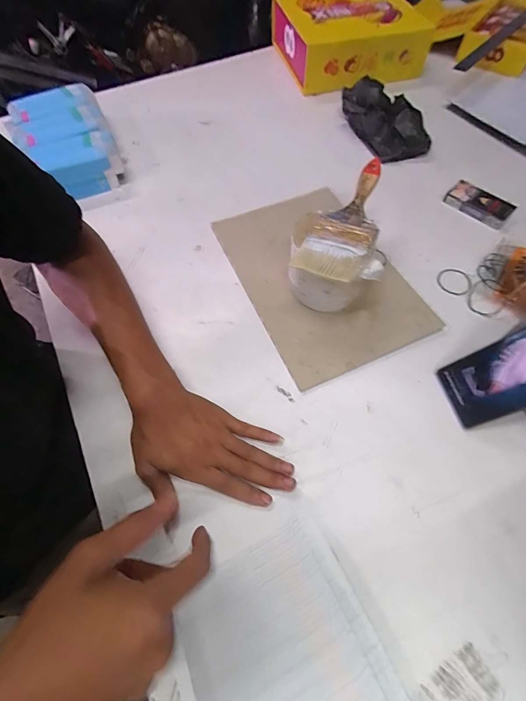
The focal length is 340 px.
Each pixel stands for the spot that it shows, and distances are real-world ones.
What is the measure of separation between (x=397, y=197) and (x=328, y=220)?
0.771 ft

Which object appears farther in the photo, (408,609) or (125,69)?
(125,69)

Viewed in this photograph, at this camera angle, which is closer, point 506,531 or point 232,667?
point 232,667

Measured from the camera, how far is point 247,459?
35.6 centimetres

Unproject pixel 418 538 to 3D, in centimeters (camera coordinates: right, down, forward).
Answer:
(15.4, 18.6, 33.7)

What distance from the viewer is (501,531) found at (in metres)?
0.340

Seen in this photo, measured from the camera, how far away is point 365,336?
0.435 meters

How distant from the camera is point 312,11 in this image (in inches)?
30.59

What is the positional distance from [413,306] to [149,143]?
58.2 cm

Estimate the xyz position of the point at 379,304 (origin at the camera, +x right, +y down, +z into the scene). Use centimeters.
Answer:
(15.5, -6.2, 45.5)

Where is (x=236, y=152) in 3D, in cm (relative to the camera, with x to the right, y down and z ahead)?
(-5.2, -38.3, 65.9)

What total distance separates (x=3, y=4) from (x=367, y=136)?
1.805 meters

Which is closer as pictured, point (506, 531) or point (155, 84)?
point (506, 531)

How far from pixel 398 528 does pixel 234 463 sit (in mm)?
176

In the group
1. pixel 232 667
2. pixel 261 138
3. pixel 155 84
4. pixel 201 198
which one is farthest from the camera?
pixel 155 84

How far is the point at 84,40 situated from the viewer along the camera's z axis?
4.959 ft

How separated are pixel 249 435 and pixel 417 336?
0.249 metres

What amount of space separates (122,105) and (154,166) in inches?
8.06

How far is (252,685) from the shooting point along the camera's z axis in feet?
0.863

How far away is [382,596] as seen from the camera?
314mm

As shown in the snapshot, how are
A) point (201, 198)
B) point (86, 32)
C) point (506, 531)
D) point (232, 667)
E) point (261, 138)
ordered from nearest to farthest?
point (232, 667) < point (506, 531) < point (201, 198) < point (261, 138) < point (86, 32)

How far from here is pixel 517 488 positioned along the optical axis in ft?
1.172

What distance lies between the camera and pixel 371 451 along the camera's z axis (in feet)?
1.236
